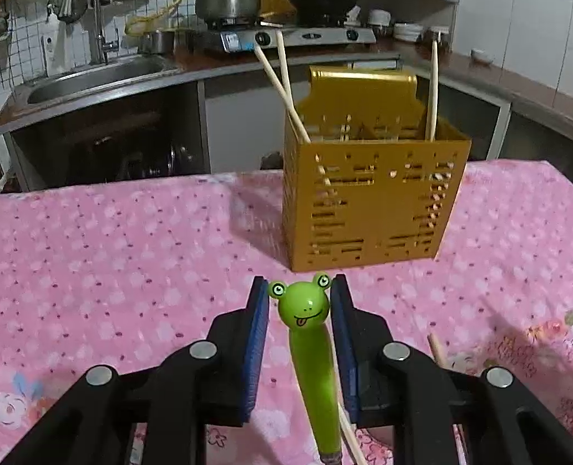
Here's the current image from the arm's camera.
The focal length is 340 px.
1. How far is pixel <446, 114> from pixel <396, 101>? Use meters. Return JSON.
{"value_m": 1.171}
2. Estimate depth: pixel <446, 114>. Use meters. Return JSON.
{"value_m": 1.262}
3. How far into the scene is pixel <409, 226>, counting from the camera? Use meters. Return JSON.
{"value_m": 0.300}
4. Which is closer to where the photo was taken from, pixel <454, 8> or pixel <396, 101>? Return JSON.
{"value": "pixel <396, 101>"}
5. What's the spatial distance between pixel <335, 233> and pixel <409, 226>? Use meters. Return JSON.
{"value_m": 0.071}
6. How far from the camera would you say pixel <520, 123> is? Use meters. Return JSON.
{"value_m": 0.999}
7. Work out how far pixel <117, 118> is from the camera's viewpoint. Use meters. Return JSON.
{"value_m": 0.881}
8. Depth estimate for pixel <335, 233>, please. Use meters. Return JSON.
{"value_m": 0.292}
